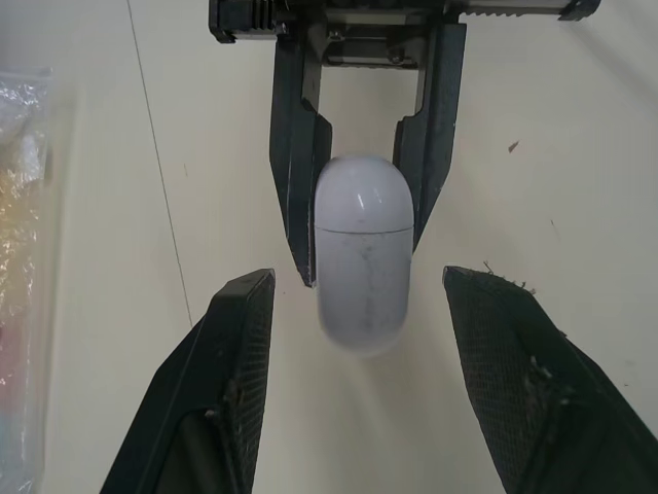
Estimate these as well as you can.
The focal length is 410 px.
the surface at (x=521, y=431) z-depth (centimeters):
6.6
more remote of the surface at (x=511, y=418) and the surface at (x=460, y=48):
surface at (x=460, y=48)
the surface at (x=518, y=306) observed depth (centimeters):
7.4
